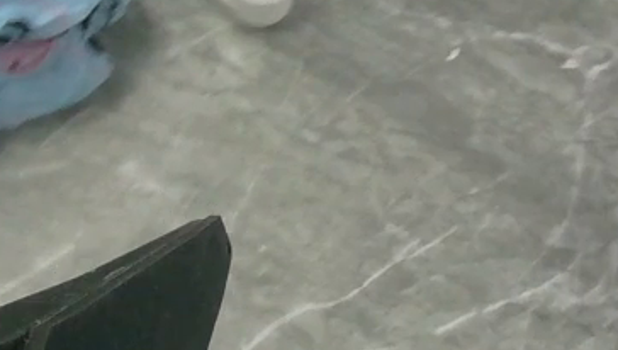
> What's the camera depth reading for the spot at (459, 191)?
Around 40.6 cm.
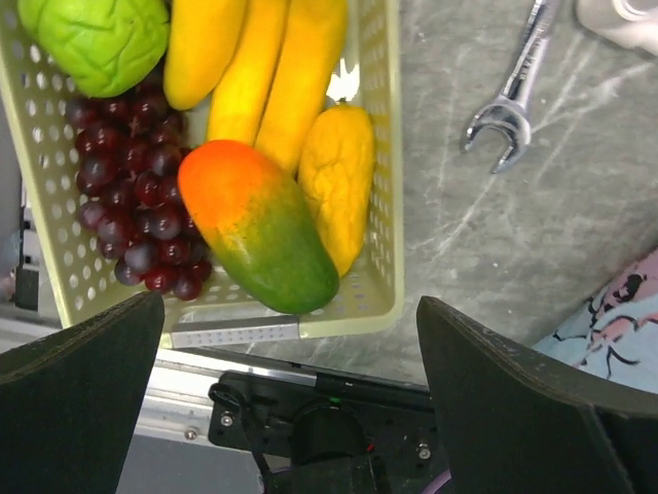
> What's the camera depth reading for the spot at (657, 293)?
Around 28.2 cm.
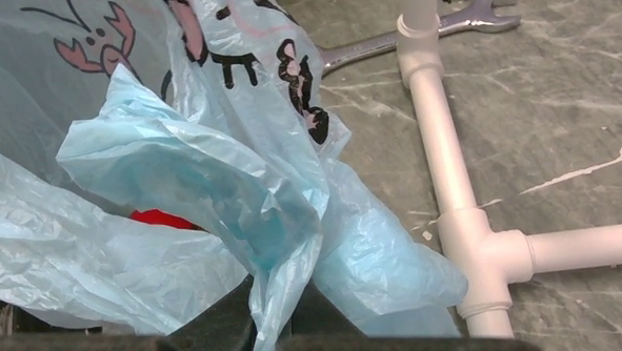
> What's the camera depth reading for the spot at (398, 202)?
Around 35.0 cm.
